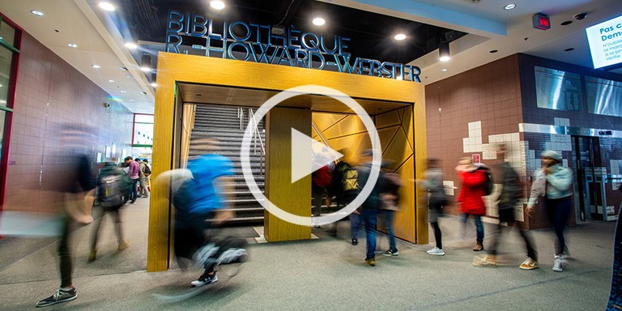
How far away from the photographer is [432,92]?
838 cm

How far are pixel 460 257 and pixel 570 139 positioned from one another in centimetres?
498

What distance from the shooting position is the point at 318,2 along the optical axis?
565 cm

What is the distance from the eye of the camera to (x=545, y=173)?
3.74 m

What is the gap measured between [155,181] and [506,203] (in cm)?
428

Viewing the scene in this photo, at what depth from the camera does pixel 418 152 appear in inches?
189

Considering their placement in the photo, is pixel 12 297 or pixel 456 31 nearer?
pixel 12 297

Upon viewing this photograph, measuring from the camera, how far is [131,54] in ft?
22.5

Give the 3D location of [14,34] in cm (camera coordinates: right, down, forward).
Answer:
(-532, -217, 525)

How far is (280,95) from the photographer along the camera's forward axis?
4.46 m

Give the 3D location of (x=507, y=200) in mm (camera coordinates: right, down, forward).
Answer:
(2416, 553, 3602)

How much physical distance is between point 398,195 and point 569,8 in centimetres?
427

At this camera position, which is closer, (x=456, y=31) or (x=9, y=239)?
(x=9, y=239)

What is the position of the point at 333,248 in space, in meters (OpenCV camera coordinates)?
(0.34, 1.43, 4.52)

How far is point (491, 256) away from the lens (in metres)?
3.81

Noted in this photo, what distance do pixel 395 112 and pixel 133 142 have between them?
49.6ft

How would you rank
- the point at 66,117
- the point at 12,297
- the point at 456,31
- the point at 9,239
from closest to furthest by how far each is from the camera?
the point at 12,297 < the point at 9,239 < the point at 456,31 < the point at 66,117

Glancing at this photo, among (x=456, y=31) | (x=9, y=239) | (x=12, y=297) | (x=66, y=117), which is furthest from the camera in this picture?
(x=66, y=117)

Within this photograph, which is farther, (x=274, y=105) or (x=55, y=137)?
(x=55, y=137)

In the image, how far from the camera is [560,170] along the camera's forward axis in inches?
143

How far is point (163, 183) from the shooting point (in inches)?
139

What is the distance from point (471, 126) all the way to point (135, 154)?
17.0m

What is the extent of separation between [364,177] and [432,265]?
1.43m
